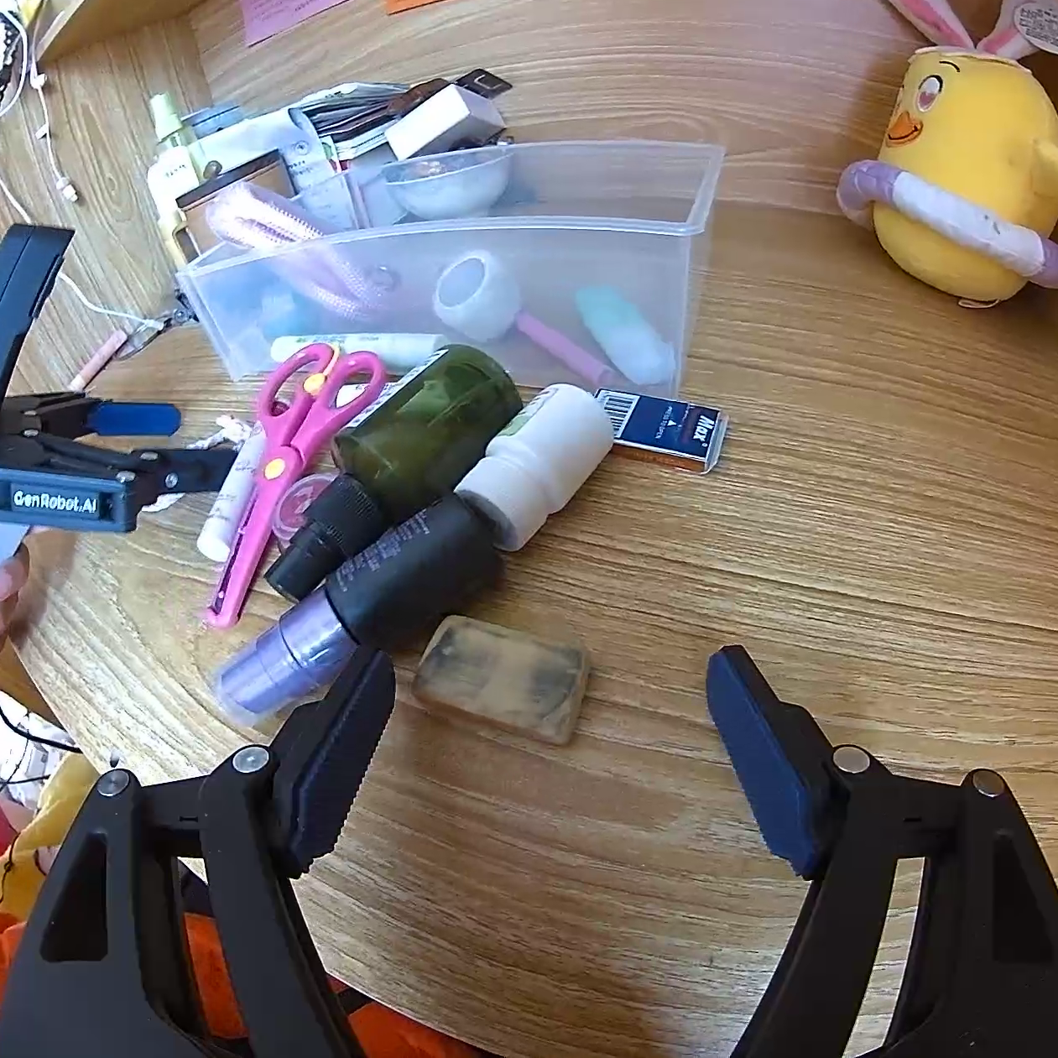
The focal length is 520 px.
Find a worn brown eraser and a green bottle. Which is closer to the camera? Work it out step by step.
Worn brown eraser: pixel (503, 677), depth ≈ 12.0 cm
Green bottle: pixel (432, 421), depth ≈ 14.5 cm
Comparison: 12.0 < 14.5
Closer to the camera: worn brown eraser
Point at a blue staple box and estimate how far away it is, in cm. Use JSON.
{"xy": [667, 429], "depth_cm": 17.1}
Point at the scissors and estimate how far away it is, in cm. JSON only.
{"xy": [281, 463], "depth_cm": 17.7}
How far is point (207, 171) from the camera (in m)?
0.26
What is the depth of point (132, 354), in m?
0.35
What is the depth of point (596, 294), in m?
0.16
